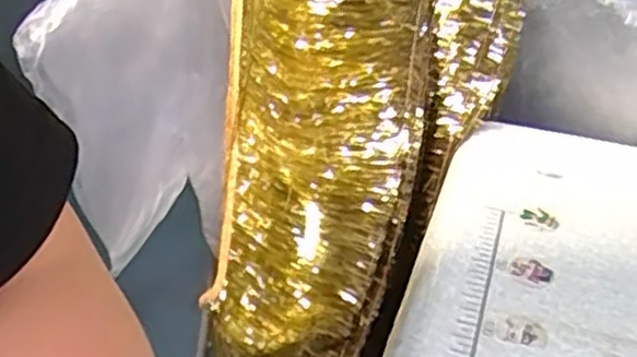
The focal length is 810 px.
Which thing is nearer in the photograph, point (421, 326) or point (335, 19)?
point (421, 326)

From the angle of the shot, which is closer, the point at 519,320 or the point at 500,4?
the point at 519,320

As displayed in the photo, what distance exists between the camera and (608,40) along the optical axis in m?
0.520

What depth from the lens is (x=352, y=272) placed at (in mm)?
660

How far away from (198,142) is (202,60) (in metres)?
0.141

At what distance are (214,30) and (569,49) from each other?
37.1cm

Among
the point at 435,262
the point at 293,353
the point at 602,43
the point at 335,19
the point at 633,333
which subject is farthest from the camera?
the point at 293,353

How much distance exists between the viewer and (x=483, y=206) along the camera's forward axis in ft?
1.644

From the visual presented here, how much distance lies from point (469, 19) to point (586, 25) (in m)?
0.077

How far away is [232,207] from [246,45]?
6.66 inches

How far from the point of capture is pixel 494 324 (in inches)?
16.31

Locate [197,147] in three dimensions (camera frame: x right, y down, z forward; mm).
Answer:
(-140, -36, 937)

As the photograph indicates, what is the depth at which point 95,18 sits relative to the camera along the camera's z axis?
69.7 cm

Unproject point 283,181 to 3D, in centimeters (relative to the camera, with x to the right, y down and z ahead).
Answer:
(-3.0, 0.2, 69.0)

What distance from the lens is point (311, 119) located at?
24.40 inches

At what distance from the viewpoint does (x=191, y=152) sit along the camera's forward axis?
0.944m

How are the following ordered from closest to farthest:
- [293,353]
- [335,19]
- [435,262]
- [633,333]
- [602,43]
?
[633,333]
[435,262]
[602,43]
[335,19]
[293,353]

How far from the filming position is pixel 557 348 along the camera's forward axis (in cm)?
40.4

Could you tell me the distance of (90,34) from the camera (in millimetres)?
713

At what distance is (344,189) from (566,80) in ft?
0.625

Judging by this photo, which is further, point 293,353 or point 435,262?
point 293,353

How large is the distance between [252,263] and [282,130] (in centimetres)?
16.5

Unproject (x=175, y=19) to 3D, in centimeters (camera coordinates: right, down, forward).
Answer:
(-13.4, -14.9, 74.8)
